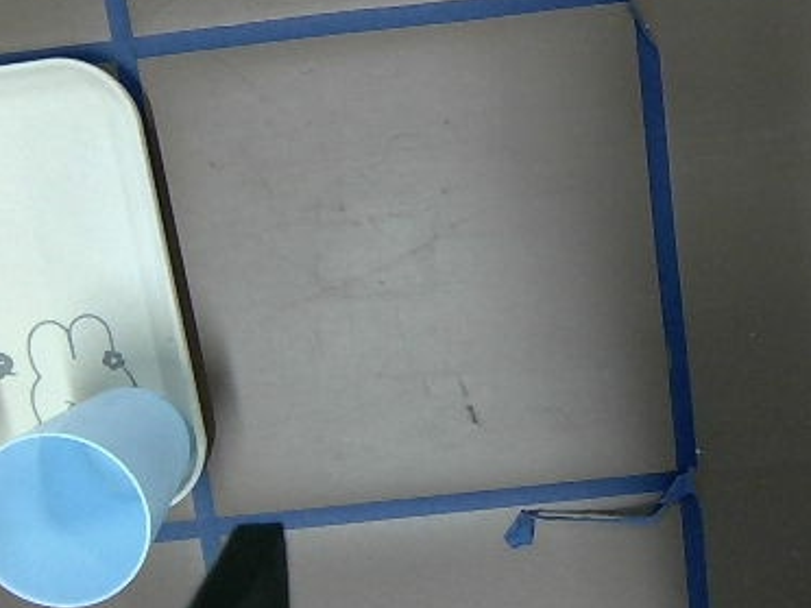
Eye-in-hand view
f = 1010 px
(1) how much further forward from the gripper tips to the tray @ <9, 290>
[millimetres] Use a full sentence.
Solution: Moving straight along its axis, the tool tip reaches the level of the tray @ <9, 290> after 321 millimetres.
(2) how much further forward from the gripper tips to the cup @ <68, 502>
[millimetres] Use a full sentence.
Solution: Moving straight along its axis, the tool tip reaches the level of the cup @ <68, 502> after 296 millimetres.
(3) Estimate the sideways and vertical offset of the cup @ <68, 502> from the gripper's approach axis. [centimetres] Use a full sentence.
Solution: In the gripper frame, pointing the fingers straight at the cup @ <68, 502> calls for a shift of 22.8 centimetres left and 12.7 centimetres down.
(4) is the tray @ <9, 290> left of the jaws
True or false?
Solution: true
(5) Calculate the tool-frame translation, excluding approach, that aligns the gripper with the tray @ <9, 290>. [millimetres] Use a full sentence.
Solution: Aligning the claw with the tray @ <9, 290> in the gripper frame takes 263 millimetres left and 32 millimetres down.
